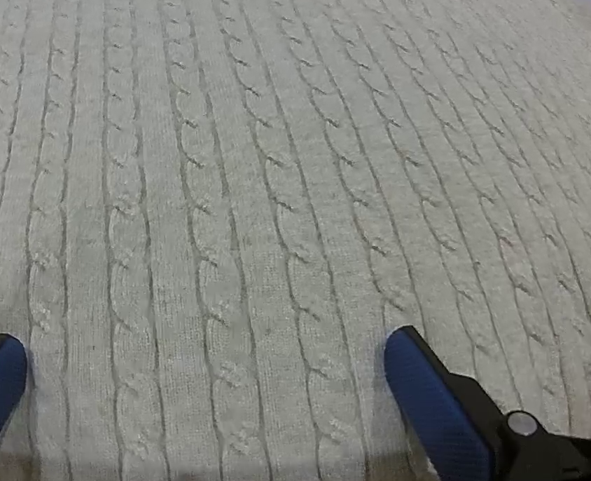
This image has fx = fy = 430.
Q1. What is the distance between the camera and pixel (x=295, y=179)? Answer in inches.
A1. About 5.8 in.

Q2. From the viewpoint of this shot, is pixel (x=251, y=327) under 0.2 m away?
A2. yes

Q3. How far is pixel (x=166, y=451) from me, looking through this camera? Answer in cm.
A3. Approximately 9.9 cm.

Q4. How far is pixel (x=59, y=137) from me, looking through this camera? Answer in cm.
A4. 14.2 cm or so.

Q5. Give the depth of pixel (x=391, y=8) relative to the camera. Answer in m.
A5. It's roughly 0.224 m from the lens.

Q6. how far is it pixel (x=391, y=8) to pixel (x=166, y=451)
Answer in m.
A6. Just about 0.244 m.

